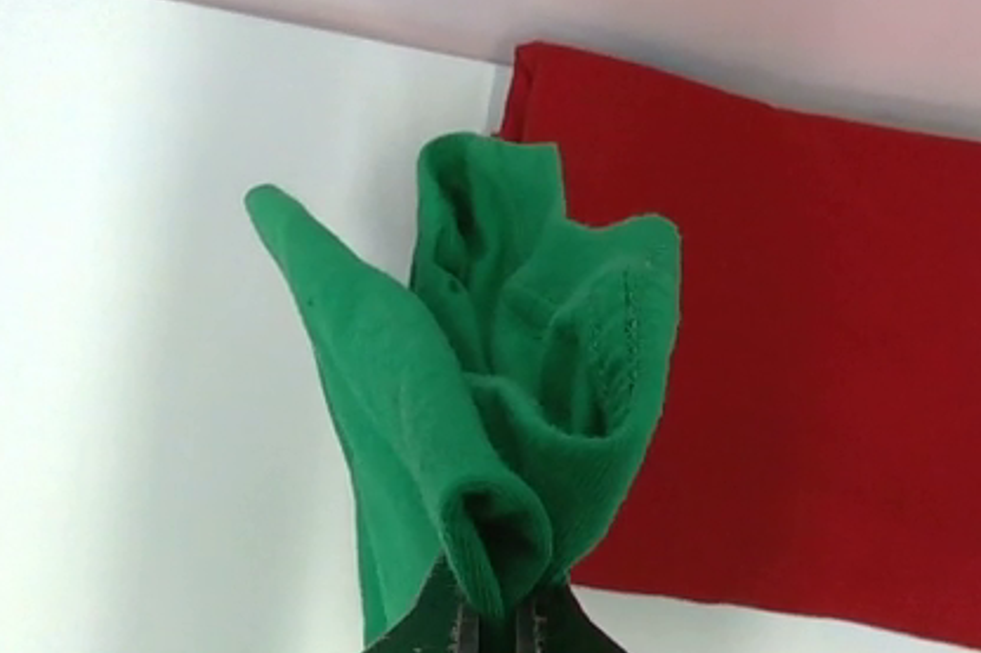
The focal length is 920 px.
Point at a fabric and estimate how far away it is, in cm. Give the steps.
Position in the image: (850, 458)
Opposite edges: (728, 603), (809, 117)
Size in pixels = sqrt((809 - 728)^2 + (603 - 117)^2) = 493 px
Physical size ≈ 22.6 cm
Depth = focal length * physical size / size in pixels = 920 * 22.6 / 493 = 42.2 cm
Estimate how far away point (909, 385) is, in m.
0.421
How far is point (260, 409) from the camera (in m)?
0.421
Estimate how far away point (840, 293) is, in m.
0.423
